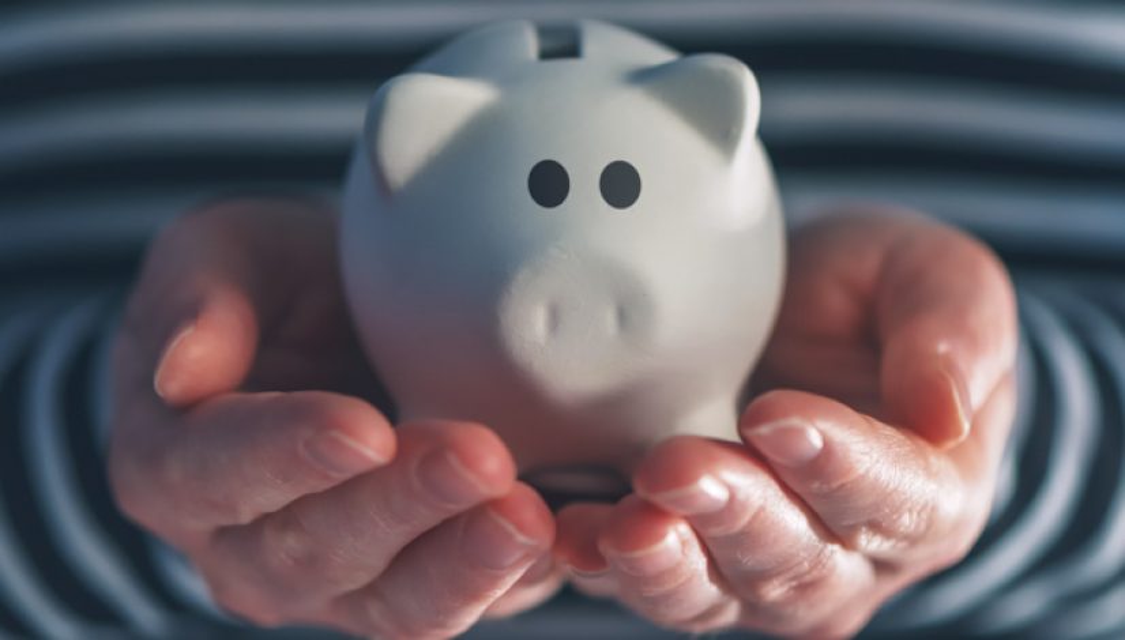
Query: is the piggy bank at (x=565, y=243) thinner than 18 cm across
Write 1 for yes and 0 for no.
Result: 1
Query: What depth does the camera see the piggy bank at (x=565, y=243) at? (Unit: centimetres)
Result: Roughly 33.2 cm.
